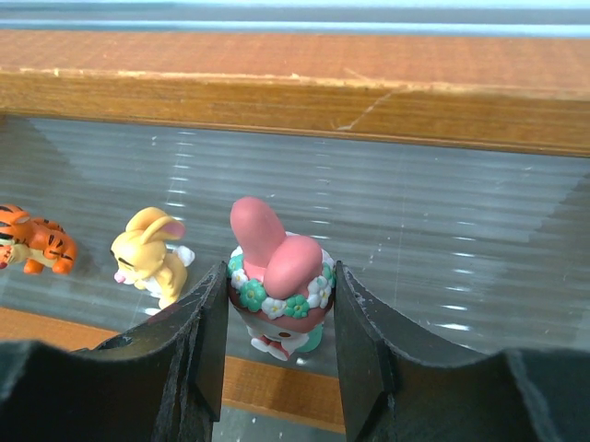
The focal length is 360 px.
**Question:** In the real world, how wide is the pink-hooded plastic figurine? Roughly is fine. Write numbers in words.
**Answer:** four centimetres

